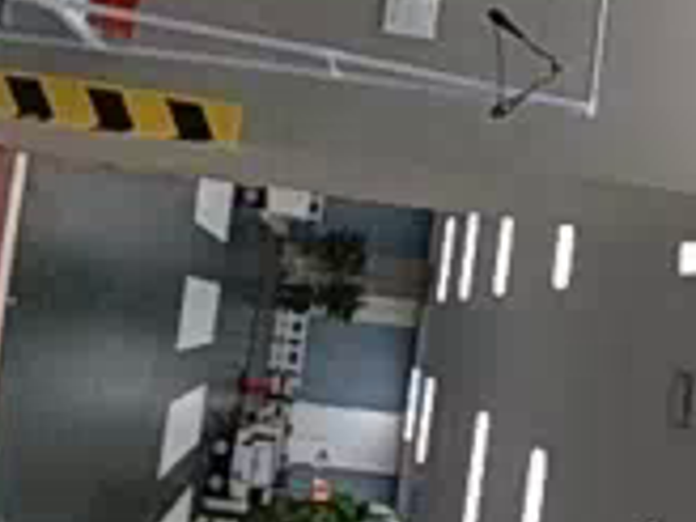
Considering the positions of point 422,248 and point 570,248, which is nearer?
point 570,248

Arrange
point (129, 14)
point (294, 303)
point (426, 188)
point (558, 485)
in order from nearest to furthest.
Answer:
point (129, 14) → point (426, 188) → point (558, 485) → point (294, 303)

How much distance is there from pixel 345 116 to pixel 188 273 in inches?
184.53

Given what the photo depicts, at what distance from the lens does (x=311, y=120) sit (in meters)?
2.16

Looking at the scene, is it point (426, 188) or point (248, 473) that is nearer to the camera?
point (426, 188)

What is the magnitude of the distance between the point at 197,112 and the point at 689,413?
2.81m

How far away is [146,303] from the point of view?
17.627 feet

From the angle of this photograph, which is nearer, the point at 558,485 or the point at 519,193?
the point at 519,193

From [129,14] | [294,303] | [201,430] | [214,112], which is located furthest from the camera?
[294,303]

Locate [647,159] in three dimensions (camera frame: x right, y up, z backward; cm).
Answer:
(71.0, 24.1, -215.7)

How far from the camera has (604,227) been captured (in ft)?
9.35

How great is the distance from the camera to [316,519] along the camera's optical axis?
911.0 centimetres

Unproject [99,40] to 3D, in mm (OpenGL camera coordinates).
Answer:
(-543, 485, -2040)

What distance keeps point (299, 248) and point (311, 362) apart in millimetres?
1256

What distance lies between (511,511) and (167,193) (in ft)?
12.12

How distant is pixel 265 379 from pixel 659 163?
319.58 inches

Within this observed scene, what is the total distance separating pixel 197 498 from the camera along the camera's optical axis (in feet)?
29.11

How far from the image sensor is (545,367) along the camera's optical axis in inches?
265.89

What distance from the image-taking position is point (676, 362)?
13.914ft

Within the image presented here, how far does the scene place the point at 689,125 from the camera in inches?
85.28

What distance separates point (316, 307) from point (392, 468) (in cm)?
193.4

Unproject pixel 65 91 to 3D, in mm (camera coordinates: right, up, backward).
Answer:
(-651, 393, -2154)

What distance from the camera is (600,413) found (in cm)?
530.8
